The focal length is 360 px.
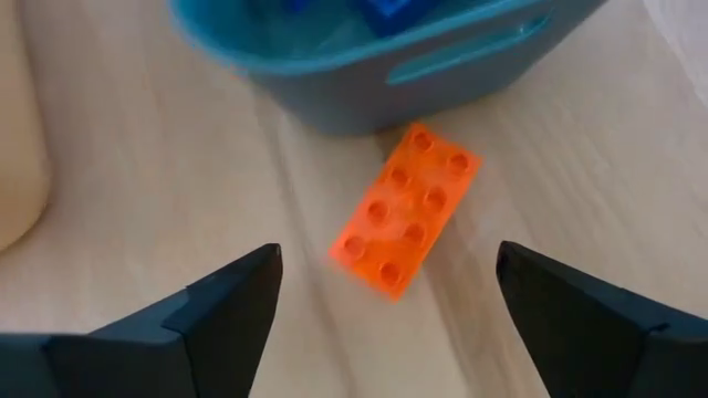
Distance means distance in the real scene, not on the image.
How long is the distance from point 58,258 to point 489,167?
19.7 cm

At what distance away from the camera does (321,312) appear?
0.148 m

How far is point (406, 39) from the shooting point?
85mm

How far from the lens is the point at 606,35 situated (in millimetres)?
164

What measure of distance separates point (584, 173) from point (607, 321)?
0.106m

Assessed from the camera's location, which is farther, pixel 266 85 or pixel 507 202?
pixel 507 202

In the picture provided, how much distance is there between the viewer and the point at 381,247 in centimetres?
13.8

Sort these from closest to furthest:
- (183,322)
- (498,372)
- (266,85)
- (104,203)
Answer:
(183,322) < (266,85) < (498,372) < (104,203)

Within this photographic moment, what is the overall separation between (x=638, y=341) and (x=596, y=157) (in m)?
0.117

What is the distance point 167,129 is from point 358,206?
10.2 centimetres

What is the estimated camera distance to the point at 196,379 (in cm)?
6.3

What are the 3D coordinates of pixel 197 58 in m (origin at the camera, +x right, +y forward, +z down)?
(-0.079, 0.177, -0.072)

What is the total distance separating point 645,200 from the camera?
0.148 m

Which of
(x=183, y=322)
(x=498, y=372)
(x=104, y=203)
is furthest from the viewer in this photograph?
(x=104, y=203)

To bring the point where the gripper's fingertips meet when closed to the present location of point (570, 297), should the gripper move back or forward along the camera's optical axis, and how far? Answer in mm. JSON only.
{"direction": "back", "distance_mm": 34}

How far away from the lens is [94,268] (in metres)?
0.158

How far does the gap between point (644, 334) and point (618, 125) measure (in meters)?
0.130

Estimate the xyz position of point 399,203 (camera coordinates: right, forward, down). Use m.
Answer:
(0.017, 0.140, 0.001)

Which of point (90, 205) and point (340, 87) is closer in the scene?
point (340, 87)

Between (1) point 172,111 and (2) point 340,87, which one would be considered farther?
(1) point 172,111

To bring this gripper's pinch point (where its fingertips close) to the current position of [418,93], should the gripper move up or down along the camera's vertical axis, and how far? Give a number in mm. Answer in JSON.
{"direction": "up", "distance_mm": 56}

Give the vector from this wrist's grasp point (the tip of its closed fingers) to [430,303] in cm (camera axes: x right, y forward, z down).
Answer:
(2.0, 3.6, 2.2)

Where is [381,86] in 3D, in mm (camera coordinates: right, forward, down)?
(7, 106, -34)

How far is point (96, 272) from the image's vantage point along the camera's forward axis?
15.8 cm

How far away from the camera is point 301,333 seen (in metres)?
0.147

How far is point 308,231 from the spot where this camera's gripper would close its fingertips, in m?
0.056

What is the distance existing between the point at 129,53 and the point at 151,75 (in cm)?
1.9
